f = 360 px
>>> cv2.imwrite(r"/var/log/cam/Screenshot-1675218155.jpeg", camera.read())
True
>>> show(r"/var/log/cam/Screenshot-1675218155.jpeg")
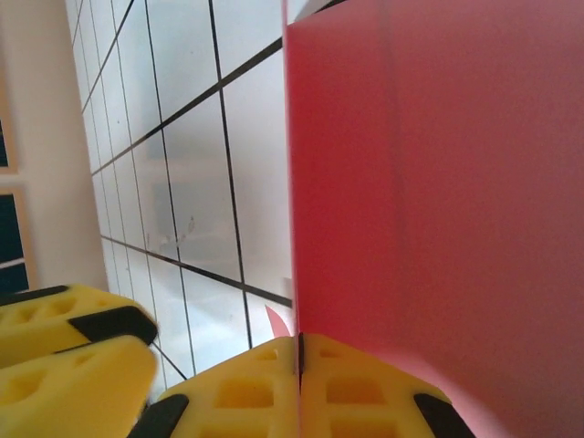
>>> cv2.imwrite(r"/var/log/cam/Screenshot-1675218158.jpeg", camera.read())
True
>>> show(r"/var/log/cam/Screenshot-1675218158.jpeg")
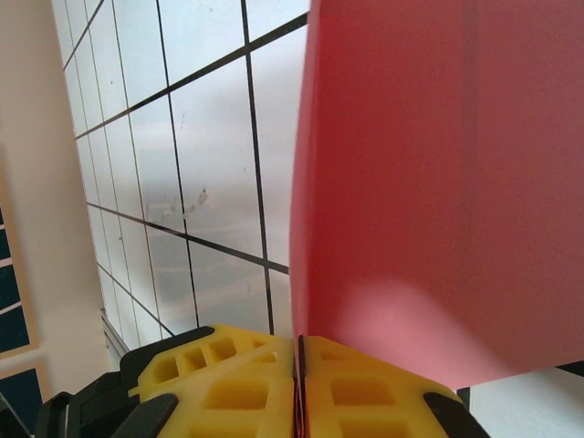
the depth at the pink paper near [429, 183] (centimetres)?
About 10.1 cm

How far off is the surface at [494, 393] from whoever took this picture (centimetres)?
About 9.8 cm

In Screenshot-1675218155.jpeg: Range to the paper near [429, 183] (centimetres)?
About 8.9 cm

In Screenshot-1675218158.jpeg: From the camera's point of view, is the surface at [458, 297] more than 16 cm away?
No

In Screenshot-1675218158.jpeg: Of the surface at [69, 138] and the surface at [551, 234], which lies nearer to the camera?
The surface at [551, 234]

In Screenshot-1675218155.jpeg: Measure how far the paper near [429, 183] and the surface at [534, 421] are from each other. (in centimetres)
About 5.7 cm

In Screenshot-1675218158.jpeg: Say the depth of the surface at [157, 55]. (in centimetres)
About 24.2 cm

